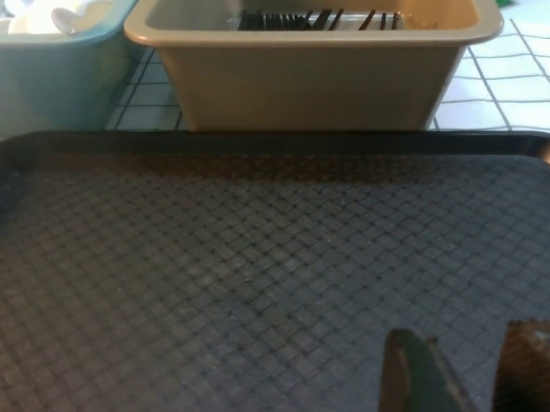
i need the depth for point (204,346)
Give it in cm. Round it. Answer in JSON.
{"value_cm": 29}
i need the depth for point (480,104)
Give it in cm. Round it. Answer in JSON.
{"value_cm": 47}
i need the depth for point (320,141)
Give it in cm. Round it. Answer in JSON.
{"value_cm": 42}
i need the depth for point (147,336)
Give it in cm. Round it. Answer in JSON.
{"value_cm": 30}
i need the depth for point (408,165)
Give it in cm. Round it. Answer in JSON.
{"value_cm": 41}
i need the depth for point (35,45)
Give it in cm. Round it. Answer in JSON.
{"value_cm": 37}
